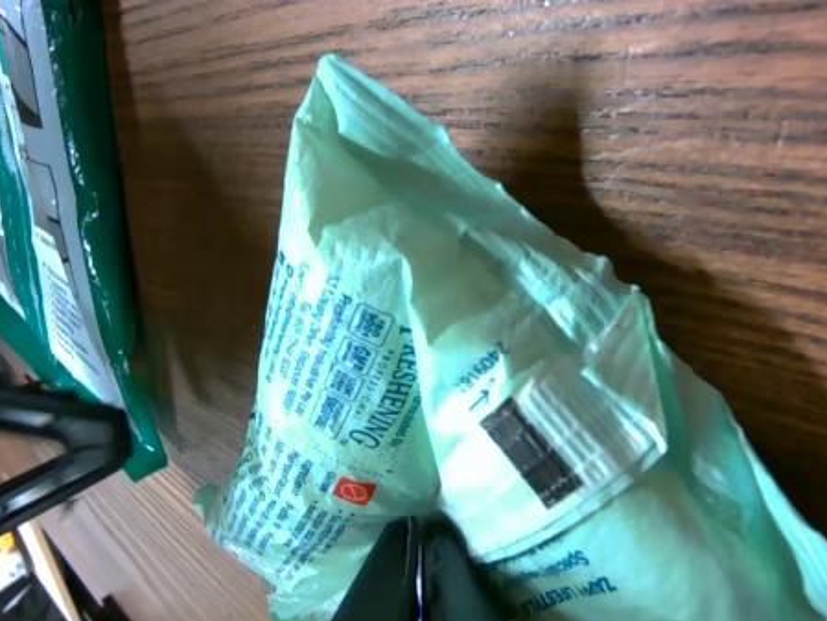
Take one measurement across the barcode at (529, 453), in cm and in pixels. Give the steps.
Actual span ≈ 1.1 cm
Edge pixels: (494, 412), (566, 496)
Span in the image = √((566 − 494)² + (496 − 412)²) = 111 px
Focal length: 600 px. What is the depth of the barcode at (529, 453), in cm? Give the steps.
Distance from the camera = focal length × actual span ÷ span in the image = 600 × 1.1 ÷ 111 = 5.9 cm
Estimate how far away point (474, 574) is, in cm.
7.3
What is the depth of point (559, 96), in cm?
6.7
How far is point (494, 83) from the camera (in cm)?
7.2
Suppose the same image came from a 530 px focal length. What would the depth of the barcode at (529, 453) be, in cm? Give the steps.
Distance from the camera = focal length × actual span ÷ span in the image = 530 × 1.1 ÷ 111 = 5.3 cm
